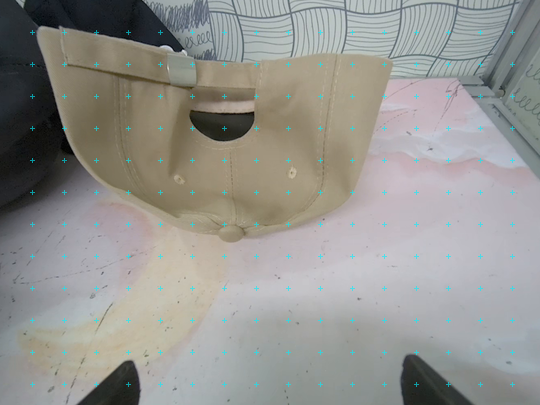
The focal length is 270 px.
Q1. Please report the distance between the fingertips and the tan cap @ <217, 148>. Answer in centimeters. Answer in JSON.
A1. {"estimate_cm": 18.4}

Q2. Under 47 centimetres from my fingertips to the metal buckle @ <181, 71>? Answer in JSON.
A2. {"estimate": true}

